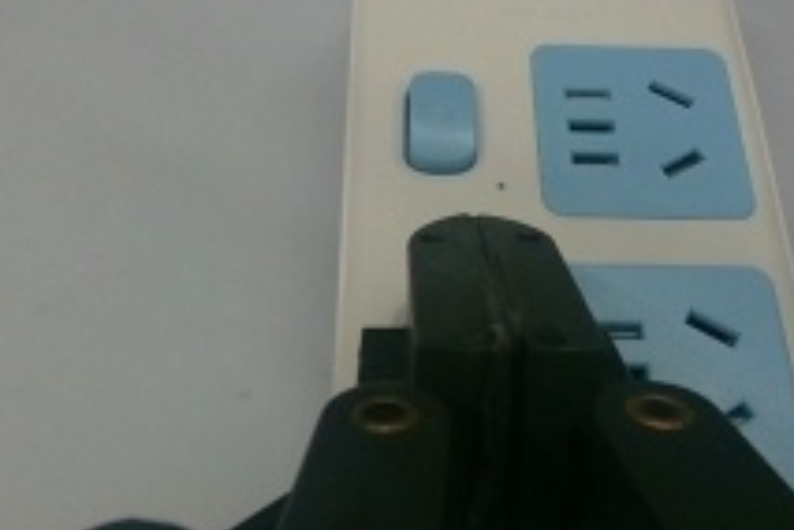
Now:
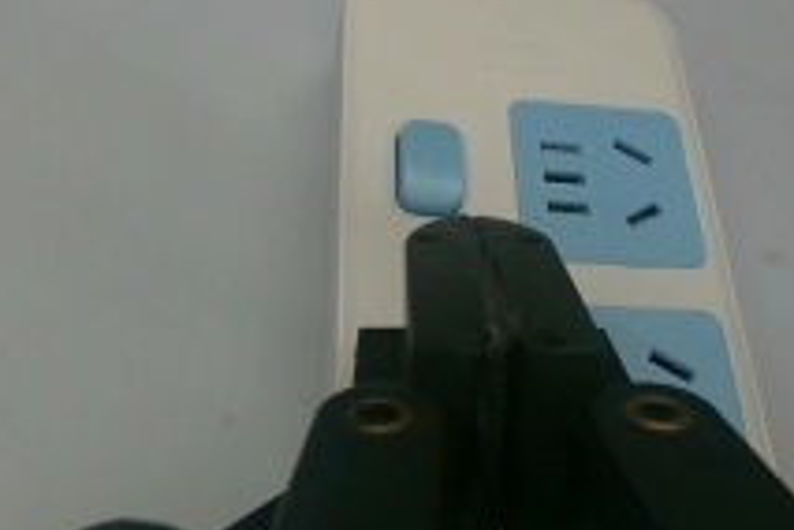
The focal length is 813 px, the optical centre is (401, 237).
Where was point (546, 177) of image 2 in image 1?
[571, 126]
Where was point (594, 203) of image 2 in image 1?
[625, 153]
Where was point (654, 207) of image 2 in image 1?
[694, 154]
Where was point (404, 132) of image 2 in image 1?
[414, 86]
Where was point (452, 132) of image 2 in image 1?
[467, 83]
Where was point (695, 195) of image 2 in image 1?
[743, 139]
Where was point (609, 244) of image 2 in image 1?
[641, 197]
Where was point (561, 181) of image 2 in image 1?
[587, 130]
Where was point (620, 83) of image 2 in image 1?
[658, 21]
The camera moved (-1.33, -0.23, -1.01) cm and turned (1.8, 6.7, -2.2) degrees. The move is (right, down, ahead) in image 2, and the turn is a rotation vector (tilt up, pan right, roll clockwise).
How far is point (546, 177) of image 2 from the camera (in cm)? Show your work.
Same point in image 1: (571, 126)
Lens distortion: small
Without the rotation = (571, 126) rotated by (-1.8, -6.7, 2.2) degrees = (477, 158)
Parallax in x = 477 − 546 = -69 px
Pixels from centre = 477 − 401 = 76 px
Depth = (focal length × move right − pixels from centre × move ahead) / parallax = (813 × (-1.33) − 76 × (-1.01)) / (-69) = (-1081.29 − (-76.76)) / (-69) = -1004.53 / (-69) = 14.6 cm
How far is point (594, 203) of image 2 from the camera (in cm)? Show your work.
Same point in image 1: (625, 153)
Lens distortion: small
Without the rotation = (625, 153) rotated by (-1.8, -6.7, 2.2) degrees = (528, 187)
Parallax in x = 528 − 594 = -66 px
Pixels from centre = 528 − 401 = 127 px
Depth = (focal length × move right − pixels from centre × move ahead) / parallax = (813 × (-1.33) − 127 × (-1.01)) / (-66) = (-1081.29 − (-128.27)) / (-66) = -953.02 / (-66) = 14.4 cm
